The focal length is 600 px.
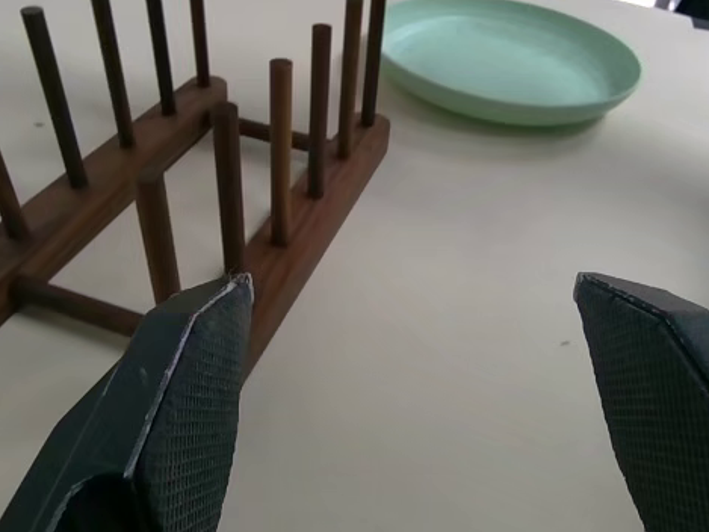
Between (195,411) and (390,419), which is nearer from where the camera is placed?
(195,411)

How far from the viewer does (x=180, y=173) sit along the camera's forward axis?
30.9cm

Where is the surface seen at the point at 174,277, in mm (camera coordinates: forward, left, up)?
(171, 51, -3)

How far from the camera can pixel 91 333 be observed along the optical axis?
22.4cm

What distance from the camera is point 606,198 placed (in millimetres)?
322

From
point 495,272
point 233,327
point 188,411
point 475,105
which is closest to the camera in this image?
point 188,411

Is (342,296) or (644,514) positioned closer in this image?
(644,514)

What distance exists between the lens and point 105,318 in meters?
0.217

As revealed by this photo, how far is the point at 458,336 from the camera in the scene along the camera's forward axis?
23.8cm

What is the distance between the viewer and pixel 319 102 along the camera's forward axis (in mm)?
241

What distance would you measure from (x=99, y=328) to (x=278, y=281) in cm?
6.9

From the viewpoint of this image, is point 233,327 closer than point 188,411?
No

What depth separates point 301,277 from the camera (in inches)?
9.78

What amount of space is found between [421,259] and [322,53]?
0.327 ft

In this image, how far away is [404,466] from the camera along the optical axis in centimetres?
19.3

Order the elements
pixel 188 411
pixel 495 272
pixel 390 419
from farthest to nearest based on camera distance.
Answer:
pixel 495 272
pixel 390 419
pixel 188 411

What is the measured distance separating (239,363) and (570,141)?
0.324 meters

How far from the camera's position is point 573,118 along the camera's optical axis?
36.3 centimetres

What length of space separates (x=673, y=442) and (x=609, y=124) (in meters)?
0.363

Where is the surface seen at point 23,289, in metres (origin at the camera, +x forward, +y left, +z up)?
(0.224, 0.124, -0.009)

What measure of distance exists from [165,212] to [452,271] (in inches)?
5.68

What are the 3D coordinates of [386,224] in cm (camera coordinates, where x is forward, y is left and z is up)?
(28.9, -1.5, 2.0)
